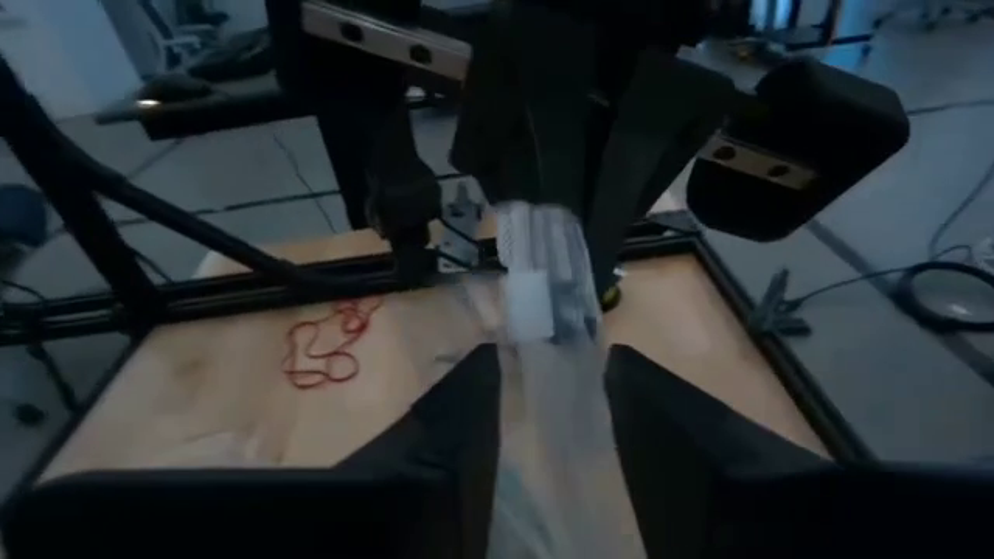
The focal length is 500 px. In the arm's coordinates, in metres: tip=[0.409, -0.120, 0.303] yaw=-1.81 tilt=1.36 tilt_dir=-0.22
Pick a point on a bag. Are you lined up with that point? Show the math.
Bag: pixel (542, 311)
Spot straight below the gripper: (550, 382)
Error right in the picture ≈ 0.000 m
Error up in the picture ≈ 0.012 m
Picture right, in the arm's axes = (cos(yaw), sin(yaw)) = (cos(-1.81), sin(-1.81)) = (-0.237, -0.972)
Picture up, in the arm's axes = (-sin(yaw), cos(yaw)) = (0.972, -0.237)
Move = error right · picture right + error up · picture up = 0.000 · (-0.237, -0.972) + 0.012 · (0.972, -0.237) = (0.012, -0.003) m
Target = tip + move = (0.409, -0.120) + (0.012, -0.003) = (0.421, -0.123) m
Length of the move = √(0.012² + (-0.003)²) = 0.012 m
Lined up (within 0.02 m)? 0.012 < 0.02, so yes
